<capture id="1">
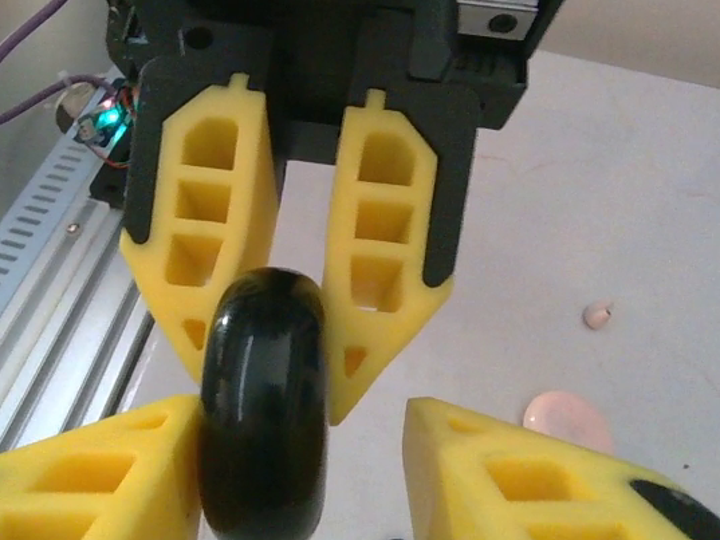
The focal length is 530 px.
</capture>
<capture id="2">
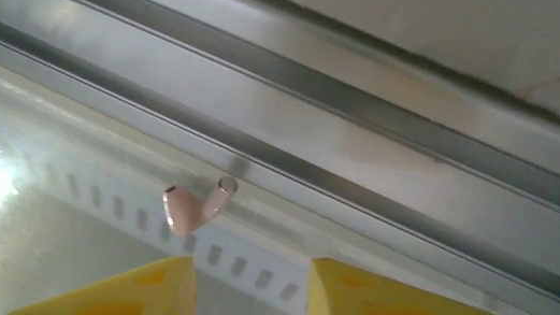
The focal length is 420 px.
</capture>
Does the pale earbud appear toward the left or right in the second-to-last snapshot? Right
